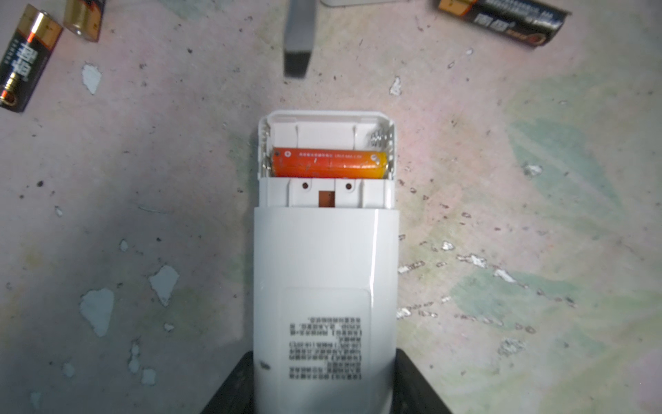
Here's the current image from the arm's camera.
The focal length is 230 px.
The move that takes the tool tip to the remote seen at (324, 268), in its own frame, is 2 mm right, 38 mm up and 6 mm forward.
